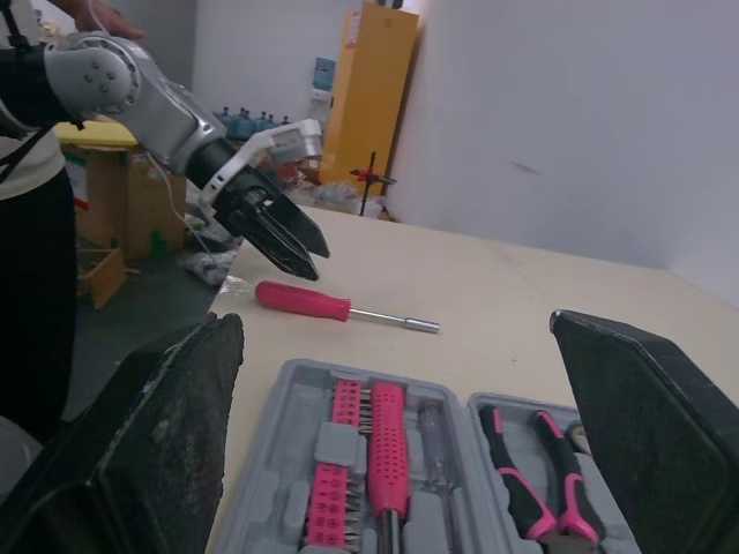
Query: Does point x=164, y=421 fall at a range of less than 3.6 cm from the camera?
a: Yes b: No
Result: b
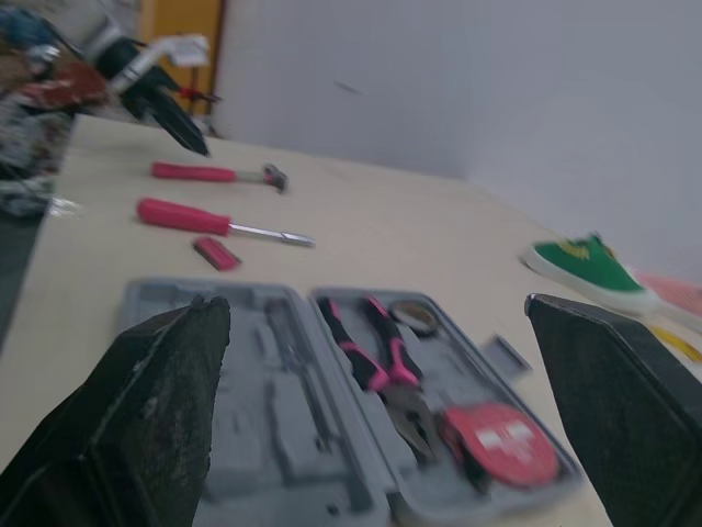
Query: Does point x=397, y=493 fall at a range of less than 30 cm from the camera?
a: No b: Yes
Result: b
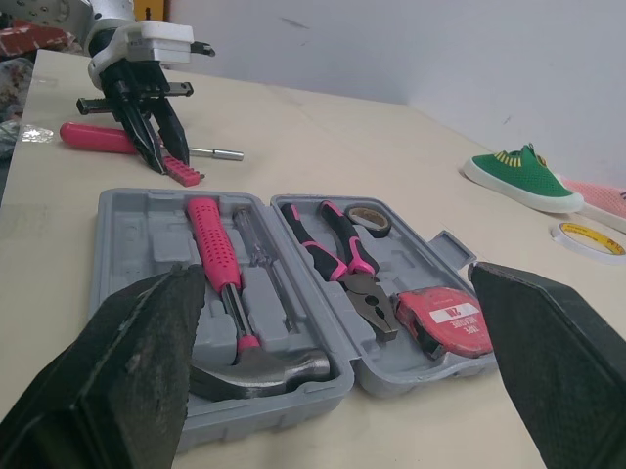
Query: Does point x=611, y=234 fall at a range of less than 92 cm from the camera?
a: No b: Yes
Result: b
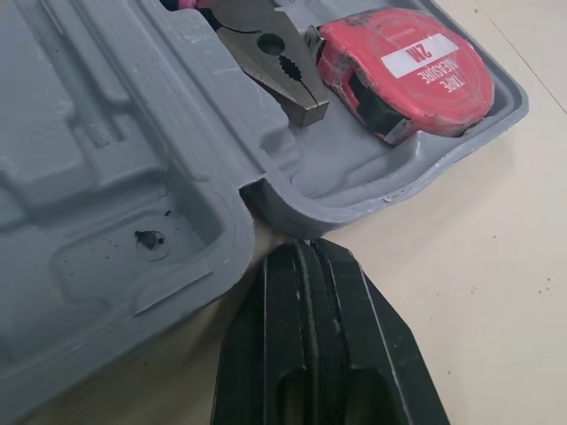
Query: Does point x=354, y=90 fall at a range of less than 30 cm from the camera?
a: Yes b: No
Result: a
